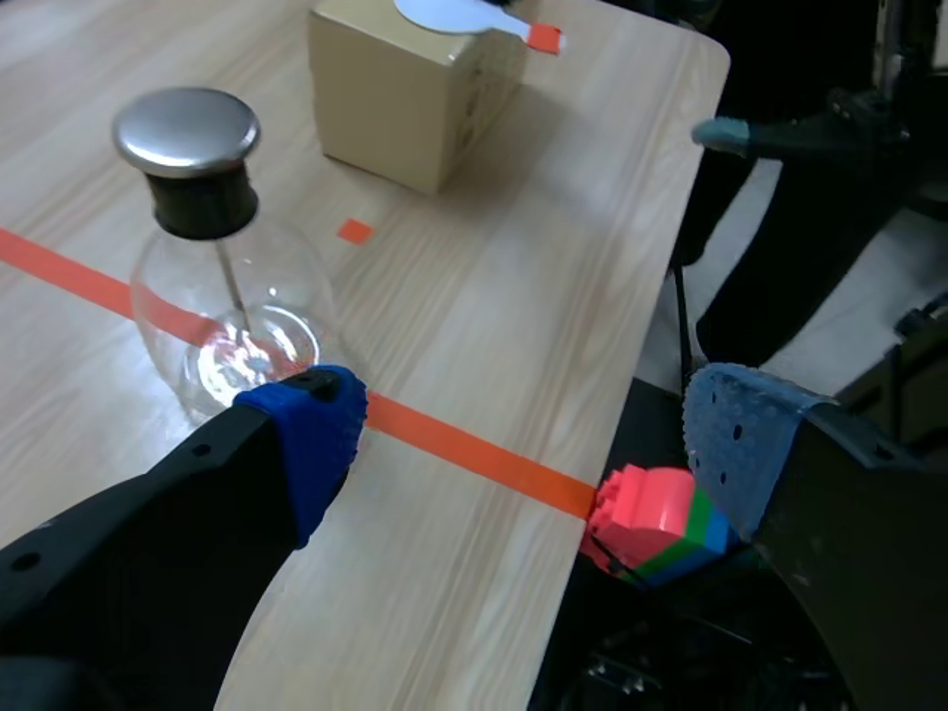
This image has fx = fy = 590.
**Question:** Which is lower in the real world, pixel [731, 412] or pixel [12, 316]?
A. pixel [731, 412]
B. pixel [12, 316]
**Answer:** B

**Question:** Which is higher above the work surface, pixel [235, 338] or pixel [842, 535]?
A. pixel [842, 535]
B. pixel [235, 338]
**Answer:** A

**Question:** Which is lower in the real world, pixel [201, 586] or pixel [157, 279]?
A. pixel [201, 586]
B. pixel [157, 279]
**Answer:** B

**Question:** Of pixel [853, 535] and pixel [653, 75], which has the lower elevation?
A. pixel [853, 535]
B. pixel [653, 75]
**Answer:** B

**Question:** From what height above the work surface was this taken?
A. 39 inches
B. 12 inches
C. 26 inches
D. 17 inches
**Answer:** B

